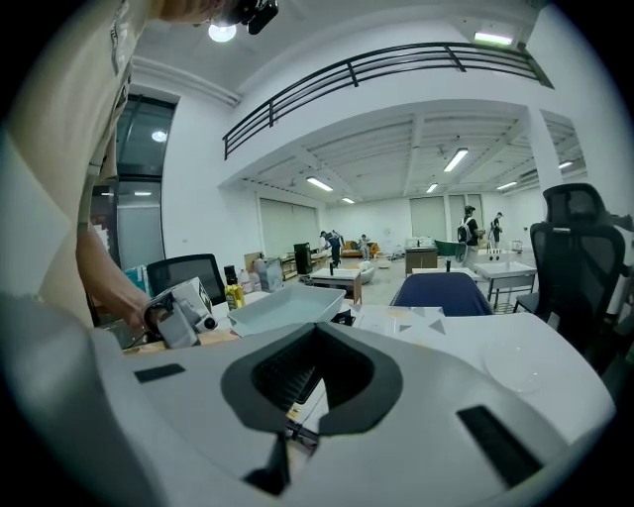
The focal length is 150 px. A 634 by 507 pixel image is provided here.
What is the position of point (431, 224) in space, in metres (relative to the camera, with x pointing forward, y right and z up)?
(4.781, 4.252, 0.964)

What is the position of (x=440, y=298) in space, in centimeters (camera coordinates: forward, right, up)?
(42.7, 43.1, -17.1)

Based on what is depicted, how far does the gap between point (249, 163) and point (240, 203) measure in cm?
126.2

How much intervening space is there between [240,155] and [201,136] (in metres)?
1.229

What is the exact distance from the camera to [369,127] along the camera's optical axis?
1796 millimetres

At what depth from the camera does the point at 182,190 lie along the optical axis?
83.99 inches

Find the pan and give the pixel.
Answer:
(288,305)

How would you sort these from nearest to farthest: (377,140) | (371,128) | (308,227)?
(371,128)
(377,140)
(308,227)

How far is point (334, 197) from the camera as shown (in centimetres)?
547.3

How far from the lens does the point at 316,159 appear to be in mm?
2750

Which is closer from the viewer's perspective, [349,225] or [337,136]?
[337,136]

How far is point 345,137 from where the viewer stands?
81.50 inches

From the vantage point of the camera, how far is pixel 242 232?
3.311m

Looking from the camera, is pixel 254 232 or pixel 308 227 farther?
pixel 308 227

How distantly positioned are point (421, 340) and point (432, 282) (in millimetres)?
310

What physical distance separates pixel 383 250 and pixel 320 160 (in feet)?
13.342

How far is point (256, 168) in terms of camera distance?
243.1 cm

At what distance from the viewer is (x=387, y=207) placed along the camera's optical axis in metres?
5.303
